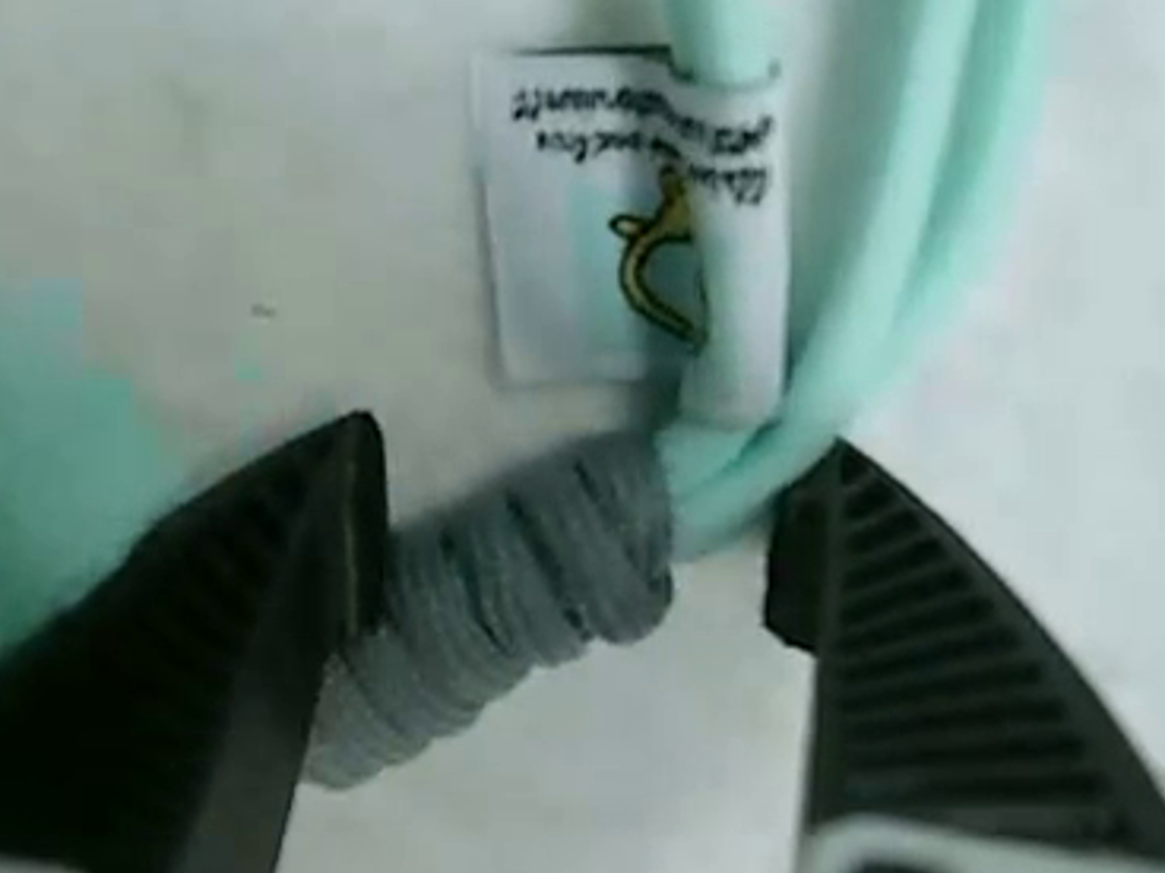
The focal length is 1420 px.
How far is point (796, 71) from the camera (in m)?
0.135
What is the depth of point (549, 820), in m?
0.155
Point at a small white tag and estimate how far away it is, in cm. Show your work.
Location: (637, 181)
Edges: (631, 52), (631, 377)
Apparent size = 377 − 52 = 325 px
Physical size ≈ 3.3 cm
Depth = focal length × physical size ÷ apparent size = 1420 × 3.3 ÷ 325 = 14.4 cm
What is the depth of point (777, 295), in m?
0.133
